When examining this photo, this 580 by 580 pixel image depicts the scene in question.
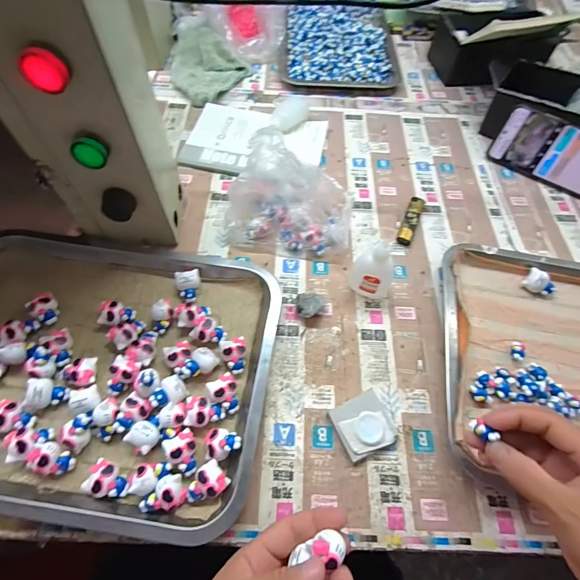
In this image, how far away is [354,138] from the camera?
54.4 cm

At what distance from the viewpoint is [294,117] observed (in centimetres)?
53.1

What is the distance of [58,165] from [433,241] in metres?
0.427

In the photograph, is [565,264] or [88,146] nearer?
[88,146]

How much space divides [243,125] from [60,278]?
33.6 centimetres

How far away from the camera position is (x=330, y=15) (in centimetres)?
65.8

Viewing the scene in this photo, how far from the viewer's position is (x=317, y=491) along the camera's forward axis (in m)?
0.307

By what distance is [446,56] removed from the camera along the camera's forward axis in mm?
602

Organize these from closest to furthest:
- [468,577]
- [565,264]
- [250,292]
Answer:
[250,292] → [565,264] → [468,577]

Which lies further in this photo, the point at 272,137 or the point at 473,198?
the point at 473,198

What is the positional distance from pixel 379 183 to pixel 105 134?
34.8cm

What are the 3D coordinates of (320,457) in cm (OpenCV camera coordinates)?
(2.8, 15.4, 32.0)

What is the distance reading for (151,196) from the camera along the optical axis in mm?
356

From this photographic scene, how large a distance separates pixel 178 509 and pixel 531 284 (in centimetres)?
43.7

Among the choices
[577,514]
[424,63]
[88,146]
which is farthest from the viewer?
[424,63]

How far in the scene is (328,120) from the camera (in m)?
0.558

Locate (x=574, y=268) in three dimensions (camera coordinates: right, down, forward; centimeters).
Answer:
(35.7, -2.7, 43.7)

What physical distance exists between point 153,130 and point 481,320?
406 millimetres

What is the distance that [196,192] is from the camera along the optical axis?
472 mm

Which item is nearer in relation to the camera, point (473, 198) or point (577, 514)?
point (577, 514)

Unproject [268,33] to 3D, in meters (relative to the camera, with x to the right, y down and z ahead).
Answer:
(-0.038, -0.458, 0.622)

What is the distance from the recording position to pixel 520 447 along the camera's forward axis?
27.7cm

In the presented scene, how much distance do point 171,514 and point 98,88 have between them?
13.28 inches
